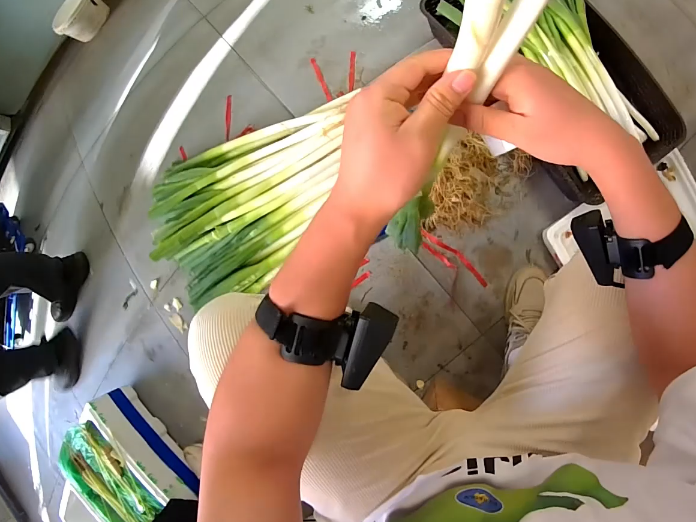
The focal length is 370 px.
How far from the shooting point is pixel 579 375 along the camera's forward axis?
34.2cm

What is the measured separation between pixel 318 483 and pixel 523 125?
1.341ft

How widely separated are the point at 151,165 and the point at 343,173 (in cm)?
90.7

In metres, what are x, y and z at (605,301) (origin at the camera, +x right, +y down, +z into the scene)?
(0.280, 0.040, 0.333)

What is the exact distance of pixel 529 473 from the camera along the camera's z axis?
0.309 m

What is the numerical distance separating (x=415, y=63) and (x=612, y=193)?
179 mm

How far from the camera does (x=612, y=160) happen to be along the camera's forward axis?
0.217 metres

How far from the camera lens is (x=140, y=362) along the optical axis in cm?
93.4

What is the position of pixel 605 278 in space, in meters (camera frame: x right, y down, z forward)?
(0.243, 0.012, 0.291)

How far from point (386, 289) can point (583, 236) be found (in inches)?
21.06

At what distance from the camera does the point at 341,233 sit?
0.253m

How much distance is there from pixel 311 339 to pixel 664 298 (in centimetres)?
28.5

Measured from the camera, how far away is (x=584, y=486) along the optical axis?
20.7 cm

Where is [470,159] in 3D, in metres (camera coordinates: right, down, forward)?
(0.243, -0.213, 0.711)

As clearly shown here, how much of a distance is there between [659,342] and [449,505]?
0.242 meters

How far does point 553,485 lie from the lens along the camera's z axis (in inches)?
9.21

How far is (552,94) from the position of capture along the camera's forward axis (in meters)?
0.215

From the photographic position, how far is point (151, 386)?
0.918 meters
